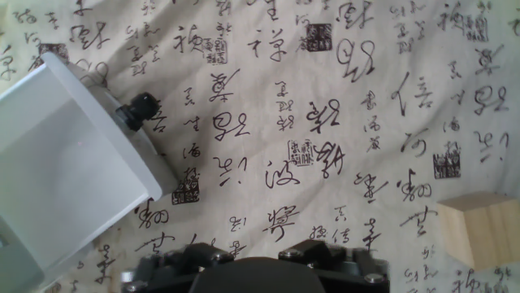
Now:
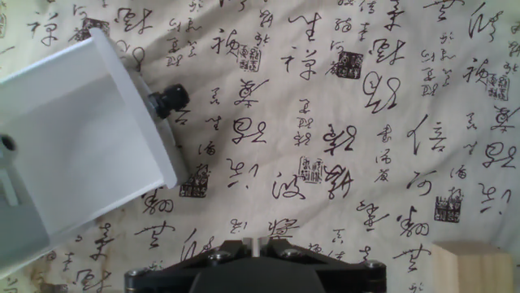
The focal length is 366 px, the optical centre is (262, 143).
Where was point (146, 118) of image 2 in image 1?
[118, 134]
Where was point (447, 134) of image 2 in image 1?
[432, 88]
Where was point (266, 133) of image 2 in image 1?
[248, 123]
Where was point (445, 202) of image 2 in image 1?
[443, 158]
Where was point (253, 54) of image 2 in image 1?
[219, 45]
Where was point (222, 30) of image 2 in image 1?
[181, 28]
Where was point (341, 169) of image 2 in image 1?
[331, 146]
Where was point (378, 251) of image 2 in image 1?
[383, 222]
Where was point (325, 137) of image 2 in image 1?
[308, 117]
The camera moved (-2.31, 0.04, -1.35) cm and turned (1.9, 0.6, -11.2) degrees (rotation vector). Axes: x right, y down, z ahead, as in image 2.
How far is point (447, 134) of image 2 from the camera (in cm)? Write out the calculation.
Same point in image 1: (432, 88)
Lens distortion: small
Corrected for the turn = (432, 88) rotated by (-1.9, -0.6, 11.2) degrees = (433, 134)
Disparity in x = 433 - 447 = -14 px
Pixels from centre = 433 - 262 = 171 px
Depth = (focal length * move right - pixels from centre * move ahead) / disparity = (366 * (-2.31) - 171 * (-1.35)) / (-14) = (-845.46 - (-230.85)) / (-14) = -614.61 / (-14) = 43.9 cm
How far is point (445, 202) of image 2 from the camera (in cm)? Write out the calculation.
Same point in image 1: (443, 158)
Lens distortion: small
Corrected for the turn = (443, 158) rotated by (-1.9, -0.6, 11.2) degrees = (431, 204)
Disparity in x = 431 - 445 = -14 px
Pixels from centre = 431 - 262 = 169 px
Depth = (focal length * move right - pixels from centre * move ahead) / disparity = (366 * (-2.31) - 169 * (-1.35)) / (-14) = (-845.46 - (-228.15)) / (-14) = -617.31 / (-14) = 44.1 cm
